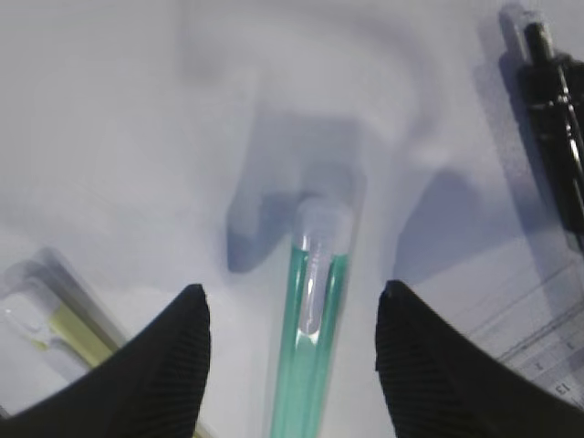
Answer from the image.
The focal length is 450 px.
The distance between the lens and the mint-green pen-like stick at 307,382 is 14cm.
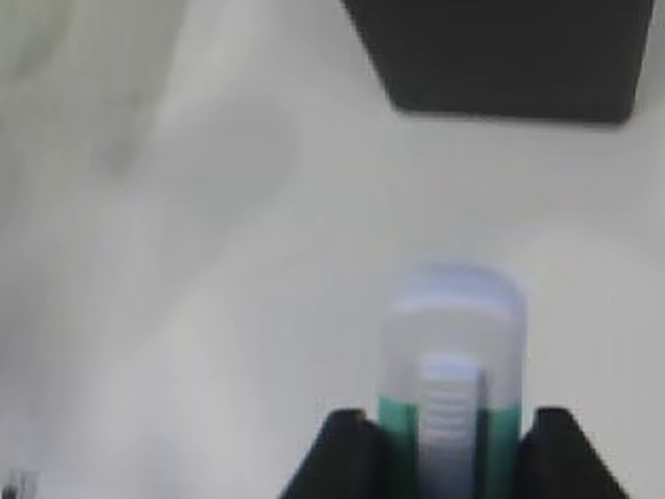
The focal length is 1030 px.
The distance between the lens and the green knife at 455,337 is 10cm.
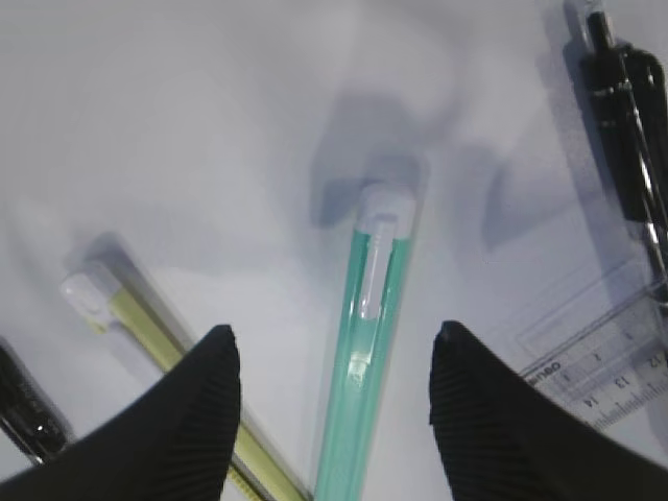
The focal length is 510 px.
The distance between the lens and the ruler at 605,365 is 14cm.
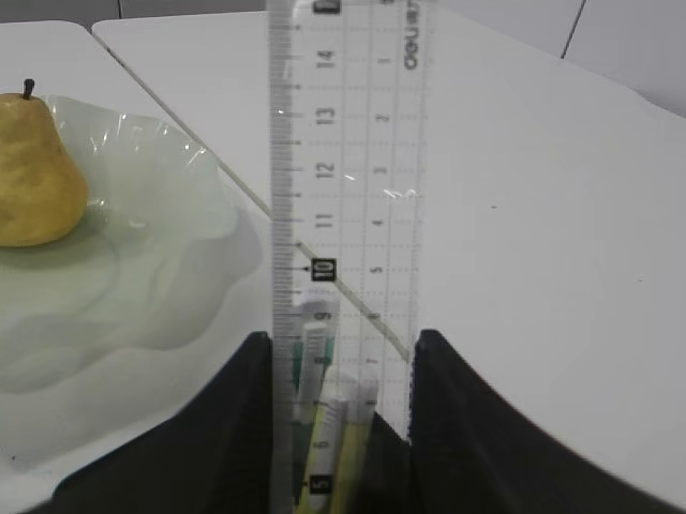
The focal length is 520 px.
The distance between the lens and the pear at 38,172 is 29cm.
